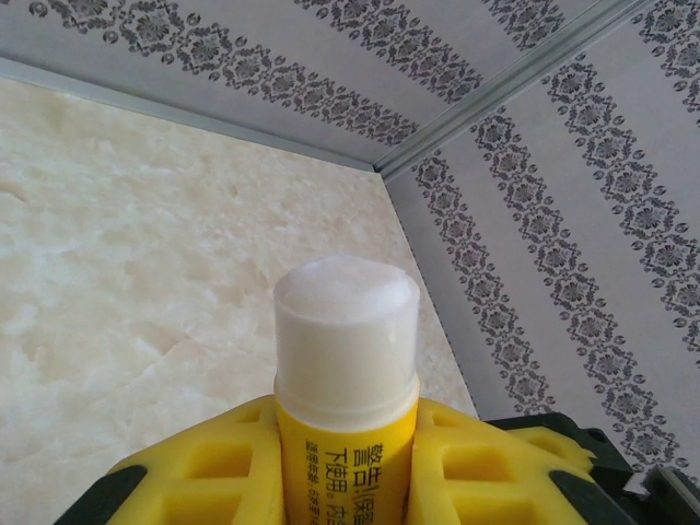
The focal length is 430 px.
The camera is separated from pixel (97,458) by 30.0 cm.
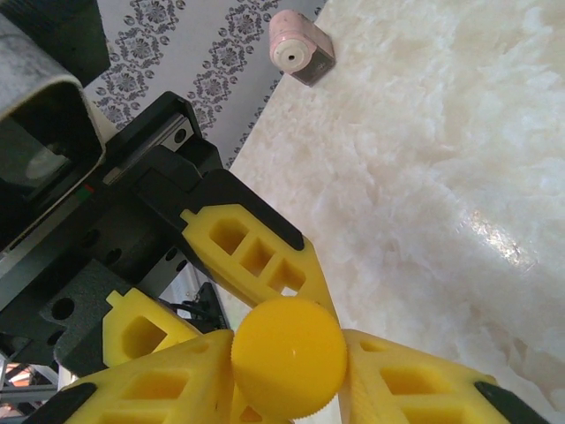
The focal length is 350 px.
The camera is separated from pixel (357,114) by 42.6 cm.
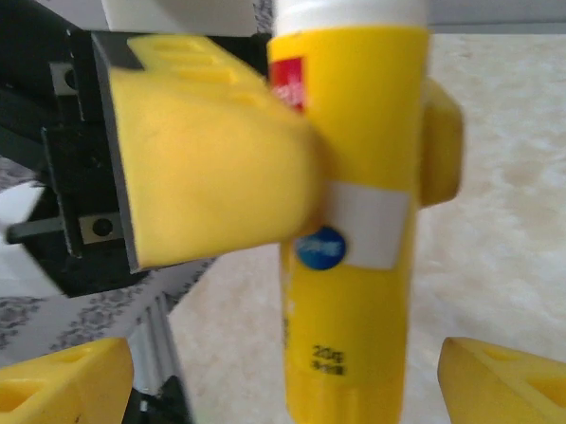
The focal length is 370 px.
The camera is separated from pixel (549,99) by 43.2 cm.
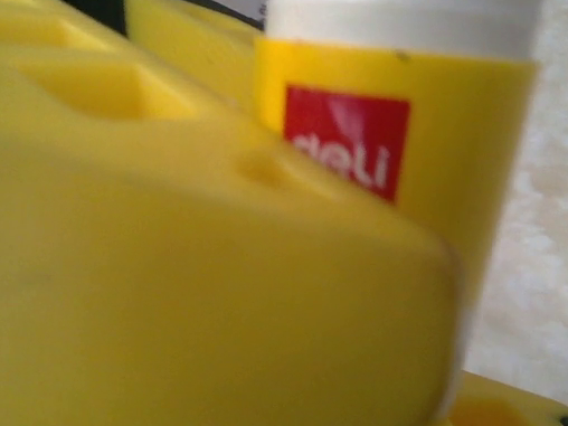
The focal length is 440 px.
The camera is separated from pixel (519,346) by 32.5 cm.
